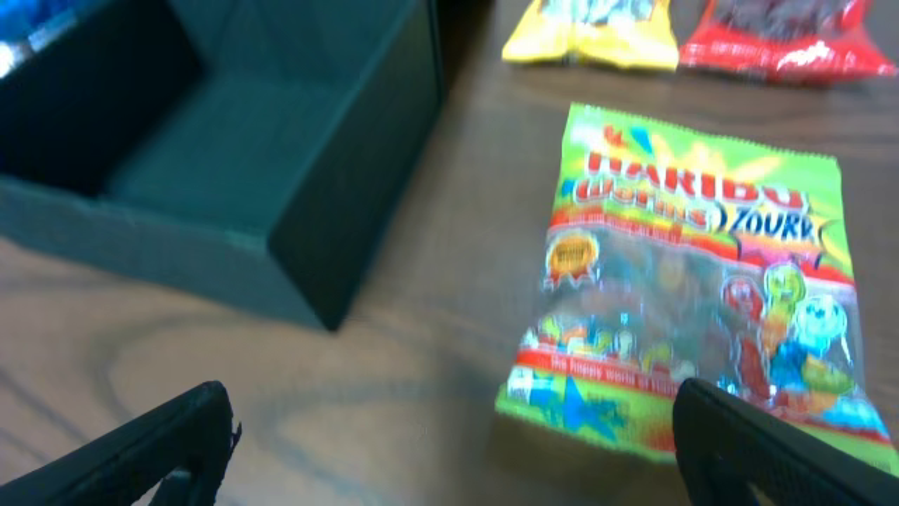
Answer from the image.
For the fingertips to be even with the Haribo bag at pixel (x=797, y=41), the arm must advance 8.9 in.
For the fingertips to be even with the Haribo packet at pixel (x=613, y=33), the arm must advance 10.0 in.
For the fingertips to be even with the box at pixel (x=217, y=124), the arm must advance 9.9 in.
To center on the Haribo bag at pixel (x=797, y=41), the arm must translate right.
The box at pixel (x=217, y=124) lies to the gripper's left.
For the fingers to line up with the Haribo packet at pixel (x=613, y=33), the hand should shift 4.2 in to the right.
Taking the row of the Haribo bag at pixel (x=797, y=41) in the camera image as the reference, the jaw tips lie below it.
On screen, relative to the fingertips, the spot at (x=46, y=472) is lower.
